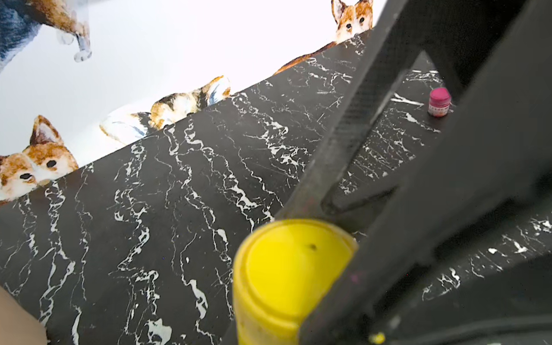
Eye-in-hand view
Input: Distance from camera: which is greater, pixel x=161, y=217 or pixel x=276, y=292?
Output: Pixel x=161, y=217
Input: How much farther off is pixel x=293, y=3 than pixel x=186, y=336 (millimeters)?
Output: Around 347 mm
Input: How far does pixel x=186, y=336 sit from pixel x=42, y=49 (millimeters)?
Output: Around 511 mm
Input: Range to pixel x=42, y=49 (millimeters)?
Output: Around 525 mm
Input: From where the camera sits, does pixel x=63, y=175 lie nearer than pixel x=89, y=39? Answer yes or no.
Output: No
